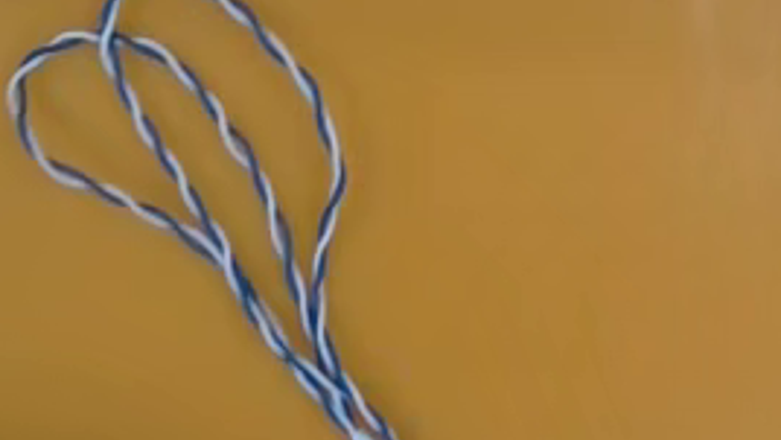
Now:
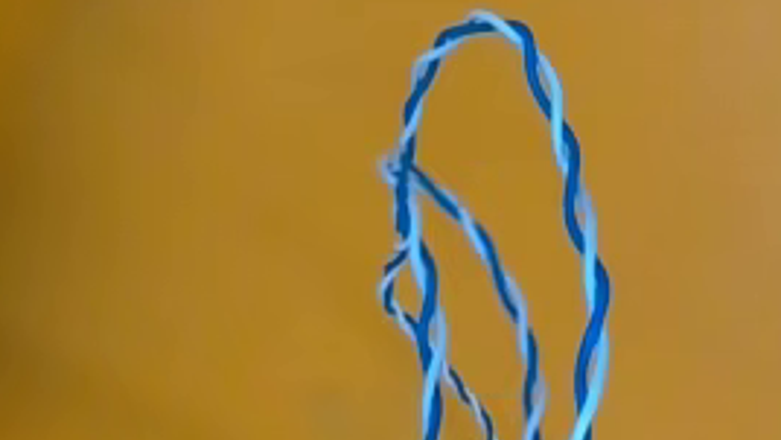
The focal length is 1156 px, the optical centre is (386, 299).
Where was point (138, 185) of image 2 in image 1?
out of view
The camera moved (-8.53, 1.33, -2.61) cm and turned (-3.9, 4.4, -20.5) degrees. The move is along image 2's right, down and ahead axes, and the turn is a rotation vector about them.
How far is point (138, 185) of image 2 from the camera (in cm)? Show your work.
In image 1: out of view, so can't triangulate
Depth ≈ 23.7 cm
